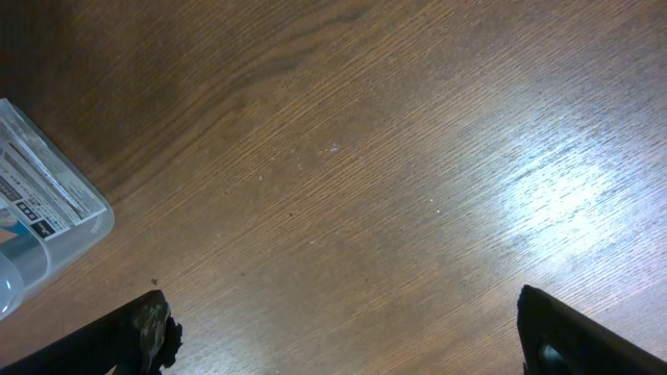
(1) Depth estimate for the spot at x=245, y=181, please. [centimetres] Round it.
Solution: 24 centimetres.
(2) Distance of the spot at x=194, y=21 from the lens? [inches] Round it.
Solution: 8 inches.
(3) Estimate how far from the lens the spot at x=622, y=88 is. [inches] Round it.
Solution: 9 inches.
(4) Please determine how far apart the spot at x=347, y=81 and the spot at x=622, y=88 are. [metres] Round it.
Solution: 0.18 metres.
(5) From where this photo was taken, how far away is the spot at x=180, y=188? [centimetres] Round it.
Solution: 24 centimetres.
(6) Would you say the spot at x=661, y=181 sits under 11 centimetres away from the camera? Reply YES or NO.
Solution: NO.
